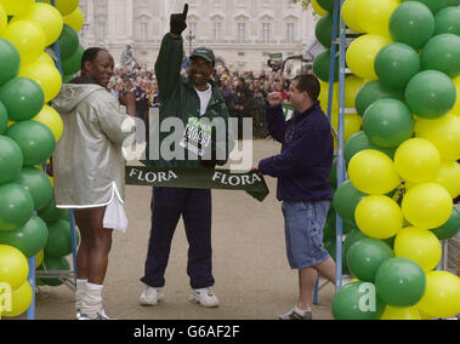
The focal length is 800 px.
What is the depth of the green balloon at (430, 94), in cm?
457.8
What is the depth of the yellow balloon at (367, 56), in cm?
491.4
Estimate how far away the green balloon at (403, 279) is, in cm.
455.1
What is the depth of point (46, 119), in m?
5.047
